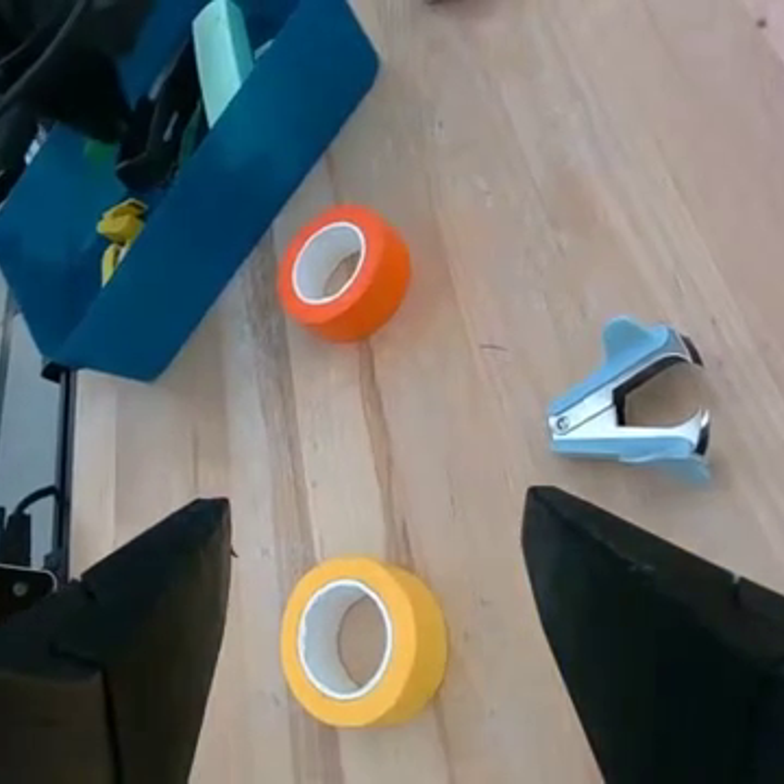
The Euclidean distance from the gripper fingertips to the yellow tape at (351, 704) is 17cm.
The forward distance from the fingertips along the gripper's pointing direction to the roll at (345, 312) is 22cm.
The gap between the jaw tips and the blue-grey stapler remover is about 15cm.
